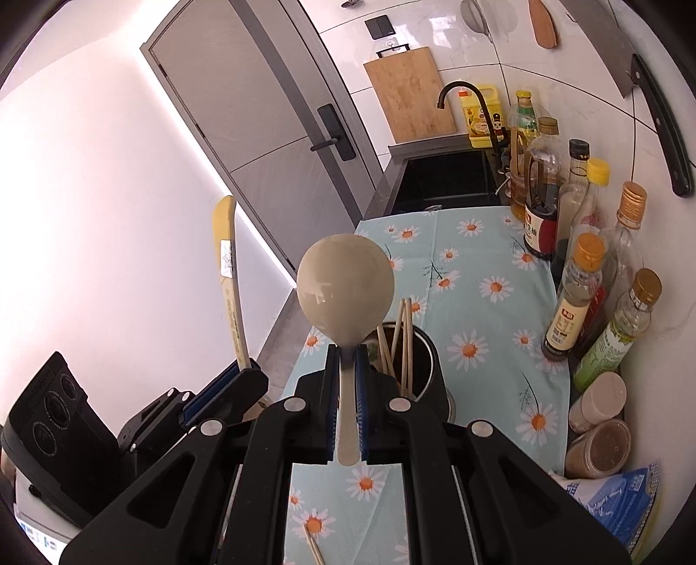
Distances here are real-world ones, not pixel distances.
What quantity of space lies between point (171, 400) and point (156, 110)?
165.5 centimetres

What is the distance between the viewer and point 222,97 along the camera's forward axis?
0.976 meters

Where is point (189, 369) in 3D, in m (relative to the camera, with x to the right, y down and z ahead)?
(-0.894, 0.466, 1.300)

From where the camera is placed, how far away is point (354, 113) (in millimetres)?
928

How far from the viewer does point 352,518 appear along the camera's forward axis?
261mm

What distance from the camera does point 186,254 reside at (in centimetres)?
129.9

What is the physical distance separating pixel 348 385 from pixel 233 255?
82 millimetres

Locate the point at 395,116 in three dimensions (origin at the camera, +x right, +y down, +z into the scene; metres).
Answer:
(0.194, -0.661, 0.861)

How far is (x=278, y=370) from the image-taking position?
5.471 ft

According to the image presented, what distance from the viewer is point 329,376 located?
0.095m

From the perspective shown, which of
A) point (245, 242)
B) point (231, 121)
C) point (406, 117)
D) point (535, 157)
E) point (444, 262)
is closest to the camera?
point (535, 157)

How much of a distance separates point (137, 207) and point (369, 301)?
1.452 m

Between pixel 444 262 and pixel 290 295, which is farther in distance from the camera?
pixel 290 295

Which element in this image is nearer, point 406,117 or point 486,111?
point 486,111

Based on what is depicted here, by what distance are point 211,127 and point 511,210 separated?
1452 millimetres

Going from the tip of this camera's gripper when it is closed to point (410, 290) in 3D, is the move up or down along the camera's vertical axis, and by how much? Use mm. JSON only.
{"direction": "up", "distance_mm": 32}

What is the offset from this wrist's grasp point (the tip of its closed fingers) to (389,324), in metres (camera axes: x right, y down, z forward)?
(0.044, 0.000, 0.141)

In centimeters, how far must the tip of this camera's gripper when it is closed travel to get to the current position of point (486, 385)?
29.3

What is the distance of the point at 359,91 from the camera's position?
839mm

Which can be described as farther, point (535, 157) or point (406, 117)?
point (406, 117)

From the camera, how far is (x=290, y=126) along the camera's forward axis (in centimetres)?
106.0

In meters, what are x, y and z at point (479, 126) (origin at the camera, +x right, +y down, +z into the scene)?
(0.477, -0.576, 0.730)

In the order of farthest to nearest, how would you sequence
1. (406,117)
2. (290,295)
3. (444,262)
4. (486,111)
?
(290,295), (406,117), (486,111), (444,262)

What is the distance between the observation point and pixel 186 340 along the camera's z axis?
129.9 cm

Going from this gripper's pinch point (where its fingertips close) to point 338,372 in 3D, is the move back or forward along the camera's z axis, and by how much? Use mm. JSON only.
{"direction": "back", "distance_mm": 30}

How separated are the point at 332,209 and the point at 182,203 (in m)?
0.857

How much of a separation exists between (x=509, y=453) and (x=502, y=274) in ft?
1.496
